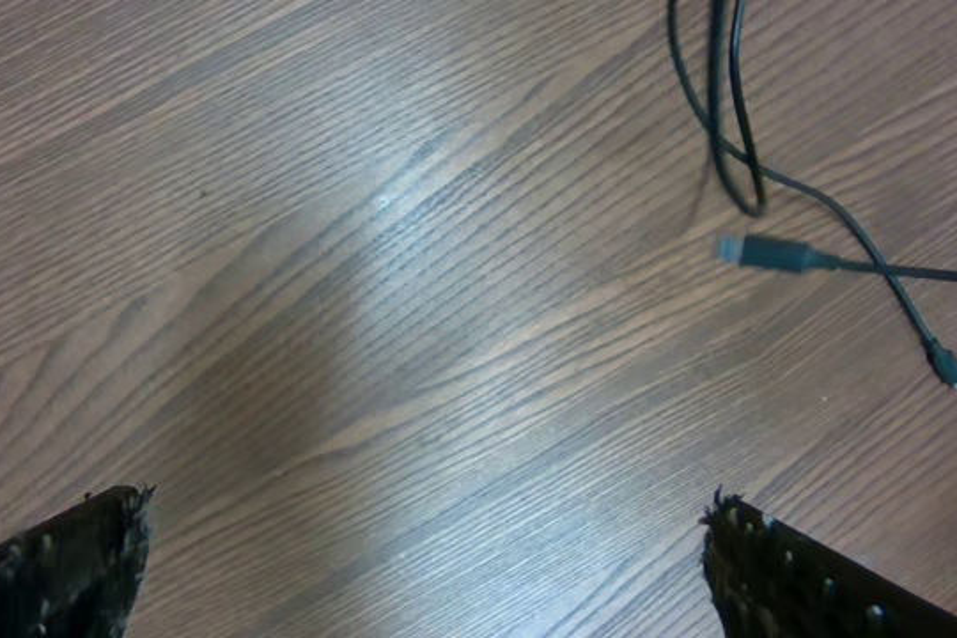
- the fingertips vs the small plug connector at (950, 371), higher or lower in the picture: lower
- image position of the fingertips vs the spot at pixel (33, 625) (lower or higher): higher
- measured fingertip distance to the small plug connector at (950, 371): 444mm
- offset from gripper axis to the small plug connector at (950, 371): right 342mm and down 124mm
